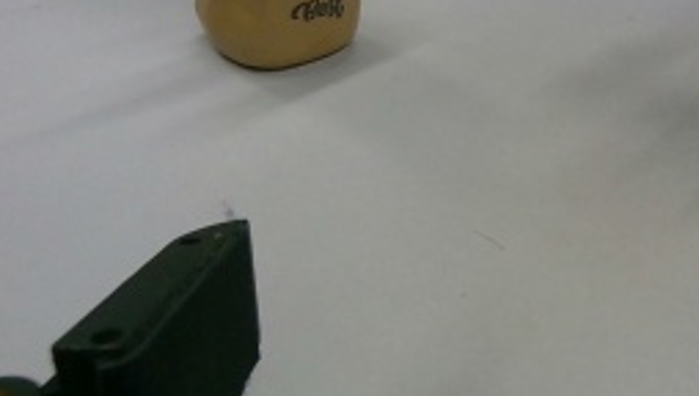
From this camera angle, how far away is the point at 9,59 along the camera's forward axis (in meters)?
0.307

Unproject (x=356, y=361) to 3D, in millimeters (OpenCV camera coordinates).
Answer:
(3, 52, 189)

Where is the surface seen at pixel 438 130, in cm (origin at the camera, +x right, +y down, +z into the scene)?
(4.4, -3.3, 28.6)

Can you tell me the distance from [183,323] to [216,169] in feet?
0.598

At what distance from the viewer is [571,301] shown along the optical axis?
0.210 m

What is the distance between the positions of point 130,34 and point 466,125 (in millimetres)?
184

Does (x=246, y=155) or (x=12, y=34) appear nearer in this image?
(x=246, y=155)

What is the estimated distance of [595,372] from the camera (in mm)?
188

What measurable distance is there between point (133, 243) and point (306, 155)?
80mm

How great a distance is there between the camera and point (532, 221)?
9.52 inches

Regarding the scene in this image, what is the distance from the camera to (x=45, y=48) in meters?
0.317

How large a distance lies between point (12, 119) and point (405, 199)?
168 millimetres

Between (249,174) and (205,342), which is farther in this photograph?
(249,174)

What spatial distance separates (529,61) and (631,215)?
0.134 meters

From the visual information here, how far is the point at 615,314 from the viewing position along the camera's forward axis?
0.207 metres

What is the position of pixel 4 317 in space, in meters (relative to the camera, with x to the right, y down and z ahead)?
(-0.104, 0.037, 0.197)

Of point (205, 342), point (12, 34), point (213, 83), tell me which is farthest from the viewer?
point (12, 34)

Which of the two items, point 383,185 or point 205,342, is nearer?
point 205,342

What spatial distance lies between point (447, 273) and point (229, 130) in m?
0.120

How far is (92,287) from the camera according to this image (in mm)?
207

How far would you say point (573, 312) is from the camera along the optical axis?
207 mm

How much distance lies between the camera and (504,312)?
8.09 inches

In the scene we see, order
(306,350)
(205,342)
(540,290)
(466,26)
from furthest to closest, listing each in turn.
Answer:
1. (466,26)
2. (540,290)
3. (306,350)
4. (205,342)
